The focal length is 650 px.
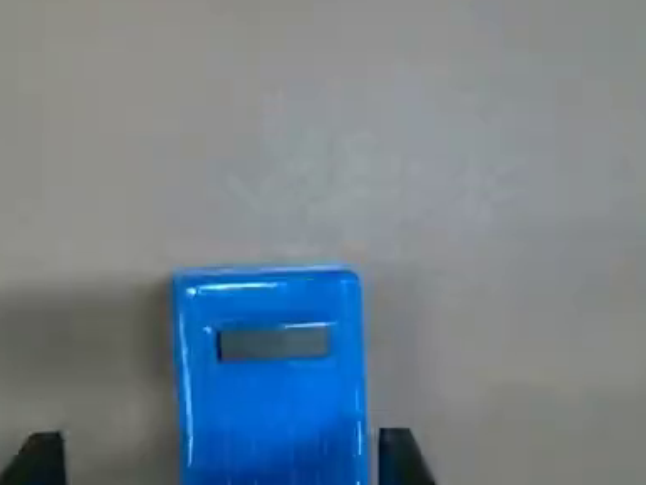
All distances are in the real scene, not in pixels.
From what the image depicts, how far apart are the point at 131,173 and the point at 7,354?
0.227ft

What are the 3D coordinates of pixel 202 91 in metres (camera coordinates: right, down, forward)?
(-0.039, -0.049, 0.206)

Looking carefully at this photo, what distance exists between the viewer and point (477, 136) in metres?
0.219

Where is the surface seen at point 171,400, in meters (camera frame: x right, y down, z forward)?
(-0.048, 0.050, 0.204)

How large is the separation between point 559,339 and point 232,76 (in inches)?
5.42

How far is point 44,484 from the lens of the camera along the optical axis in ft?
0.420

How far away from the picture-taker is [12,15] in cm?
19.8

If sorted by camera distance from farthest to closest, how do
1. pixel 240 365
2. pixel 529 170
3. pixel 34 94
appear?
pixel 529 170
pixel 34 94
pixel 240 365

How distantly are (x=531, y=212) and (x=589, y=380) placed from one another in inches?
2.30

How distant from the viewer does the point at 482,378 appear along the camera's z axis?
0.717ft

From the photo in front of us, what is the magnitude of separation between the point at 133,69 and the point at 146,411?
11.0 cm

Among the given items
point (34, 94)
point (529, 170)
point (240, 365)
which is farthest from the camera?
point (529, 170)

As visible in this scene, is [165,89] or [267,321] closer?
[267,321]

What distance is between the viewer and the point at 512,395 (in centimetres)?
22.0

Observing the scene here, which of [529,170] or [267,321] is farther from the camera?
[529,170]

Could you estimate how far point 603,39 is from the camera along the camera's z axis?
0.225 metres

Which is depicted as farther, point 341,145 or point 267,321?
point 341,145

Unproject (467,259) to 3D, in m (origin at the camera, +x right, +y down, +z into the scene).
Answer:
(0.047, 0.005, 0.218)

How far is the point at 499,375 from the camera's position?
21.9 centimetres

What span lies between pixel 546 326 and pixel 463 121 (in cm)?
7.3

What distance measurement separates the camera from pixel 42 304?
199 mm

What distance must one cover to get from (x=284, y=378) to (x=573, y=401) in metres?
0.106

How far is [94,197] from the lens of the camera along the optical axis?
7.93 inches
